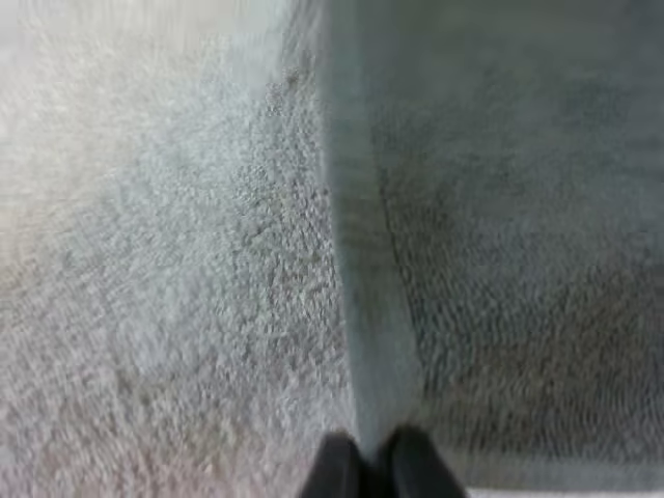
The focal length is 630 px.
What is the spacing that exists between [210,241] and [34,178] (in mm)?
51

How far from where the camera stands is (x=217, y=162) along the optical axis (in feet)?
0.631

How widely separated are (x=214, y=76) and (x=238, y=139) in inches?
0.78

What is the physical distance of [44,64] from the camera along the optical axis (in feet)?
0.601

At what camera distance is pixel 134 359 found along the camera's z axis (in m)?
0.186

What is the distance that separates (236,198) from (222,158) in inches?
0.51

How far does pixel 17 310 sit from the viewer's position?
0.178 meters

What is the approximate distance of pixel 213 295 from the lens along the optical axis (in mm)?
190

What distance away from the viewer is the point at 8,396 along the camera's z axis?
177 millimetres

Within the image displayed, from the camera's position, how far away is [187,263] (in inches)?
7.49

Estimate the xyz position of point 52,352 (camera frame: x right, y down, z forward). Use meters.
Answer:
(-0.084, 0.026, 0.181)

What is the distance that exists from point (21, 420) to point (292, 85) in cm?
12.6

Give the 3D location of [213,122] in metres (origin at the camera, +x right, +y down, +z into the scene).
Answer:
(-0.040, -0.041, 0.192)

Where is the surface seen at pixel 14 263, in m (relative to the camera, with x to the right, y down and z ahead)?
(-0.093, 0.001, 0.178)

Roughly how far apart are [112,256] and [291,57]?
8.2 centimetres

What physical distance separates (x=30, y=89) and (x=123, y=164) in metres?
0.033

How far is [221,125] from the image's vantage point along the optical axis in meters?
0.192

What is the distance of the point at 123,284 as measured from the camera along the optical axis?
0.187m
